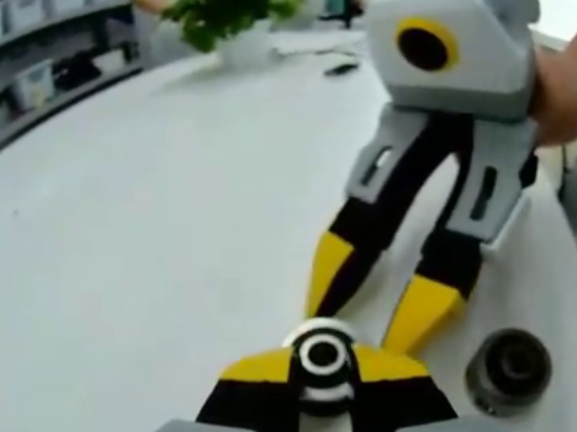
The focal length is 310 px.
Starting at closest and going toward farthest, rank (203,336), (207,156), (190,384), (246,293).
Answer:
(190,384)
(203,336)
(246,293)
(207,156)

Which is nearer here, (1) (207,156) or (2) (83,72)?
(1) (207,156)

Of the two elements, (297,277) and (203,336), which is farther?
(297,277)

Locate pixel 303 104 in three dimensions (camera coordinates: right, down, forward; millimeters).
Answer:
(21, -168, 444)

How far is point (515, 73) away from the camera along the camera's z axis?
0.091 metres

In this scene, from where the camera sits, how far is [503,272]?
0.160 metres

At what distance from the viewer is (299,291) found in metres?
0.174

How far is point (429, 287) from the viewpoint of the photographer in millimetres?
110

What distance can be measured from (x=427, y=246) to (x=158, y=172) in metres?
0.287

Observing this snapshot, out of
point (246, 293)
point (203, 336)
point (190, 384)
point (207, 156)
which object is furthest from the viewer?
point (207, 156)

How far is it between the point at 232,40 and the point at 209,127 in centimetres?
41.1

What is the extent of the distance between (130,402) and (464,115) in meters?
0.224

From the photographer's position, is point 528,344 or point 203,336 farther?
point 203,336

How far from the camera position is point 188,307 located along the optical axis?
17.2 cm

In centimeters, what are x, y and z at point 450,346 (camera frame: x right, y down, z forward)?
(8.0, 6.8, 13.1)

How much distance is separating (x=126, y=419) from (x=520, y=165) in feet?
0.723

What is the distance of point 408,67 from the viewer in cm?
12.0

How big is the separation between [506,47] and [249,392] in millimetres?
151

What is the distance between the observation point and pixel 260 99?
48.4cm

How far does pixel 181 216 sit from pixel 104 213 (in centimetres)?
9.5

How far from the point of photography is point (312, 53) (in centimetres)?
84.5

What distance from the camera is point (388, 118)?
16.5 centimetres

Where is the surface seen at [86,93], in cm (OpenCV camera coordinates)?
(-165.5, -95.3, 197.1)
